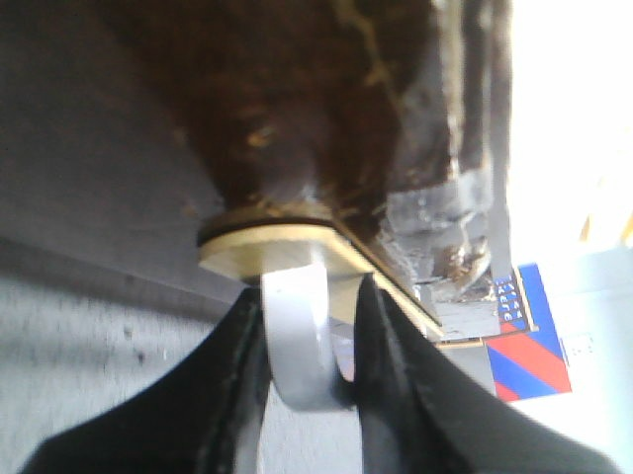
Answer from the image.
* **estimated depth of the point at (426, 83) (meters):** 0.061
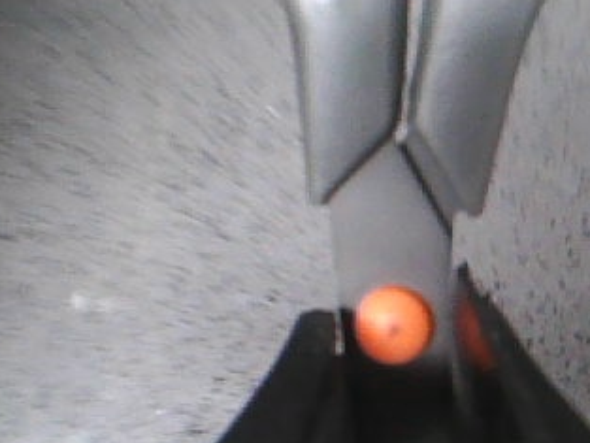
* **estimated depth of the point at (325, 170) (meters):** 0.107
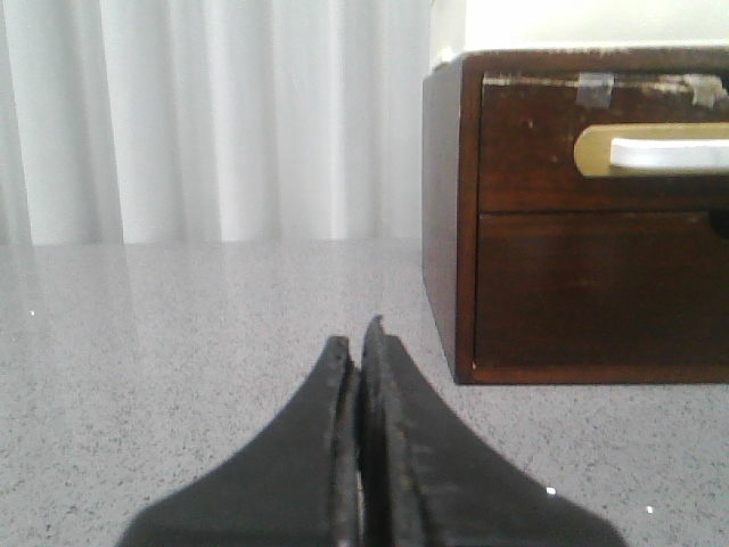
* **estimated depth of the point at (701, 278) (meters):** 0.349
